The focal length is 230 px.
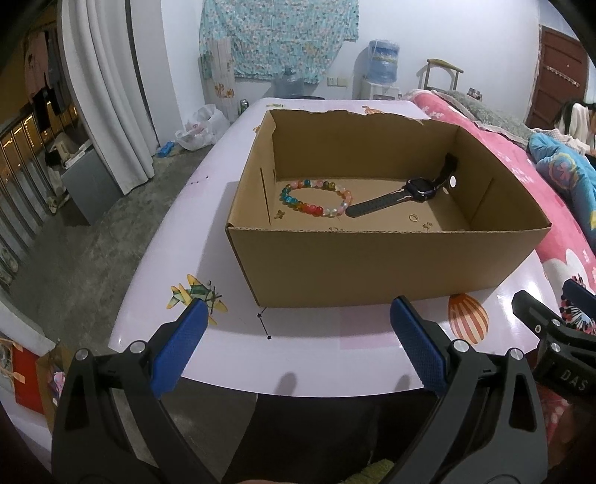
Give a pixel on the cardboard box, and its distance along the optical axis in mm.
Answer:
(373, 268), 159 mm

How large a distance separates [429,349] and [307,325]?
0.148m

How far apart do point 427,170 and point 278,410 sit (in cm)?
38.9

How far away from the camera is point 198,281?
0.235 meters

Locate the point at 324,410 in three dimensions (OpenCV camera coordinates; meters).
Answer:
(0.020, 0.147, 0.153)

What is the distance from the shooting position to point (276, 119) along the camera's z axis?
278 mm

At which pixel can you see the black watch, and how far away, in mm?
(408, 194), 308 mm

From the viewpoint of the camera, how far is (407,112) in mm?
575

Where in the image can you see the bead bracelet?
[317, 198]

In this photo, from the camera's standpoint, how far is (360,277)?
168 mm

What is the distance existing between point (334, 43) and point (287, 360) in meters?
2.140

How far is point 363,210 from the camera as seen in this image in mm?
294

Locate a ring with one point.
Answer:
(412,217)

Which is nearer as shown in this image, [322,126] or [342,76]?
[322,126]

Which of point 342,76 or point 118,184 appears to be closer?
point 118,184

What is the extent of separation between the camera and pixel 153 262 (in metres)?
0.252

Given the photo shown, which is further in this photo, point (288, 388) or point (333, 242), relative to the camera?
point (288, 388)

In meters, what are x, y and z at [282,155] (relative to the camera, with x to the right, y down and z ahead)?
(-0.026, -0.119, 0.317)

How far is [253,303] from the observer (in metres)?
0.219

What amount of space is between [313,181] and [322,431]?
0.314 meters

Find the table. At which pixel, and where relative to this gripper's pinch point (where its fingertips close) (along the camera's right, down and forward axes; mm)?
[320, 357], offset (19, 72, 52)

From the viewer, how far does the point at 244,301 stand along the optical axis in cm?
22.0
